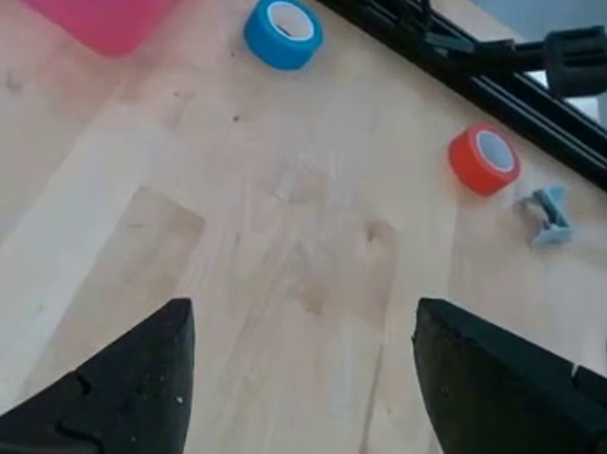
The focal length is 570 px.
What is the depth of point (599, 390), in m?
0.07
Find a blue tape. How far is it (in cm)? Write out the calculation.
Location: (284, 32)
Edges: (252, 8), (313, 54)
Apparent span = √((313 - 252)² + (54 - 8)²) = 76 px
Actual span ≈ 6.1 cm
Depth = focal length · actual span / apparent span = 570 · 6.1 / 76 = 45.8 cm
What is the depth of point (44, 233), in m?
0.31
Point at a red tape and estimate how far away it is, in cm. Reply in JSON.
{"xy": [483, 159], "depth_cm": 48.2}
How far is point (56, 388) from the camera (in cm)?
7.1
